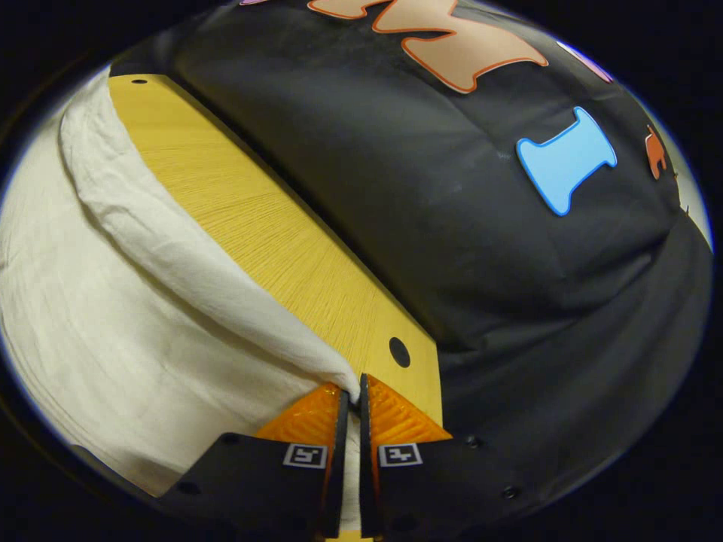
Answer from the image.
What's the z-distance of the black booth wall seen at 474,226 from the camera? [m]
0.342
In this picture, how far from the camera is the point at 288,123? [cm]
30.0
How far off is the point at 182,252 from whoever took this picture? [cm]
11.1
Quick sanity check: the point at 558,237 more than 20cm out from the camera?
yes
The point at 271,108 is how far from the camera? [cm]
28.1
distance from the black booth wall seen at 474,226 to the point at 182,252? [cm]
36.7
